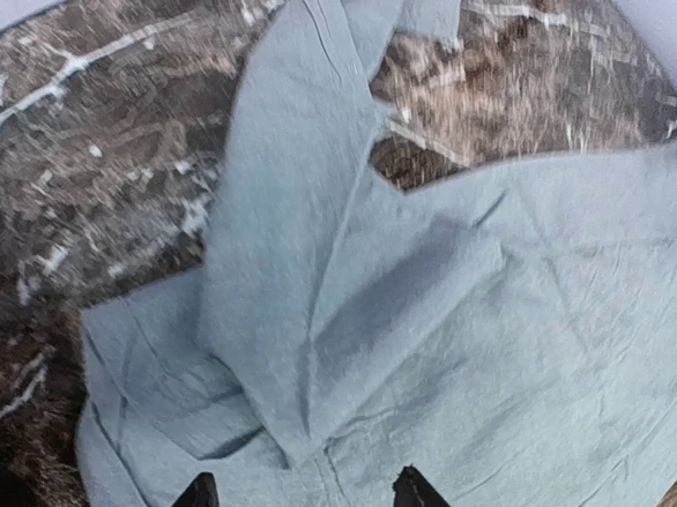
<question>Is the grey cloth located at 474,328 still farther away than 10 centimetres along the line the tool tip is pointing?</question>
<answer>Yep.</answer>
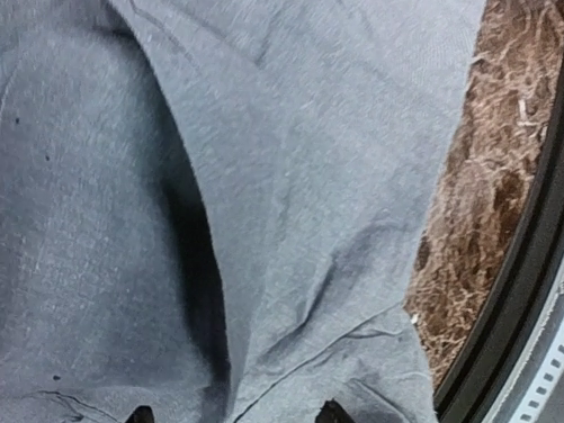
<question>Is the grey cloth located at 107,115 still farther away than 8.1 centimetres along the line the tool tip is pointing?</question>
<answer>Nope.</answer>
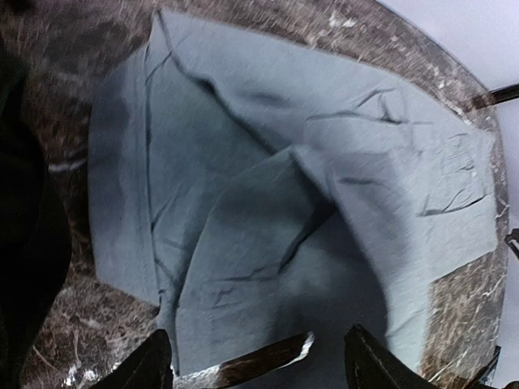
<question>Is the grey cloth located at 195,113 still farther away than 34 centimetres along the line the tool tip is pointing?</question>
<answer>Nope.</answer>
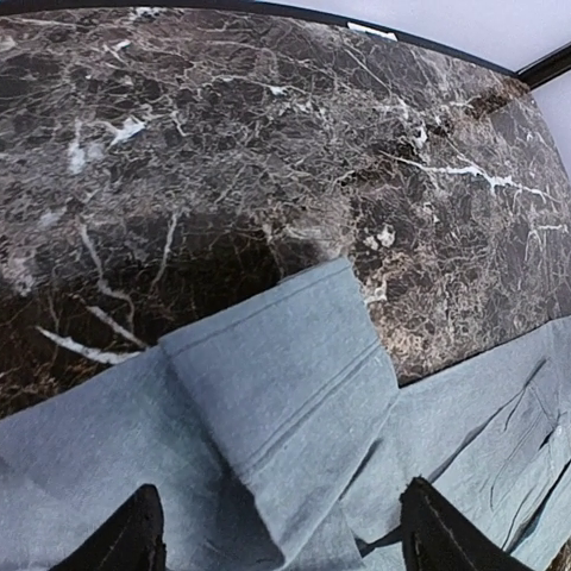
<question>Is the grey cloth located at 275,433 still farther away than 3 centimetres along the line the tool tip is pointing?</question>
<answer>Yep.</answer>
